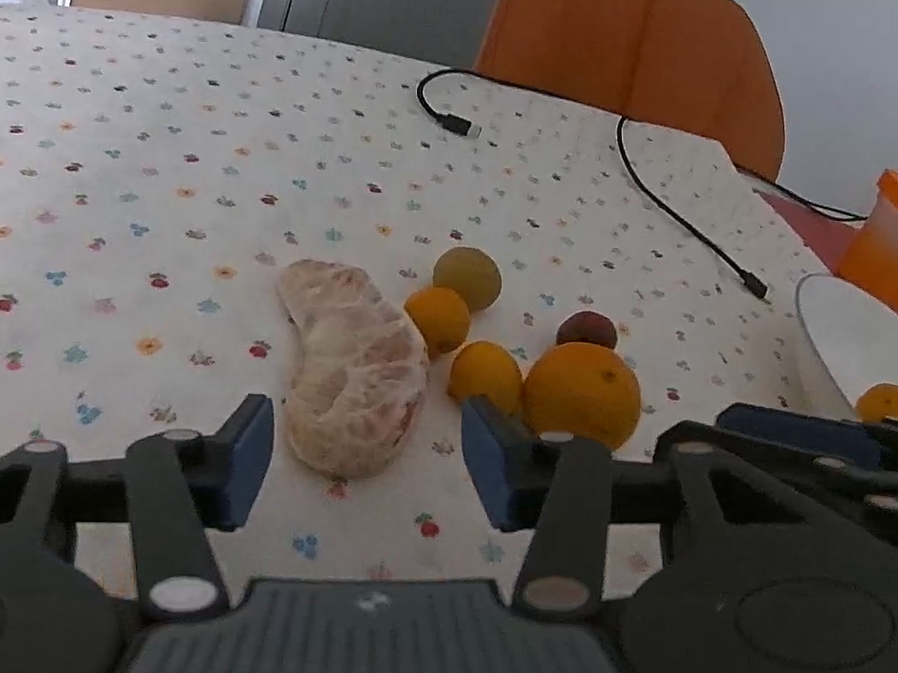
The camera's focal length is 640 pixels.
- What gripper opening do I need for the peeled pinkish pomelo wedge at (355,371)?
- My estimate is 4.3 cm.
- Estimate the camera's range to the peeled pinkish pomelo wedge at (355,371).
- Maybe 18.9 cm.
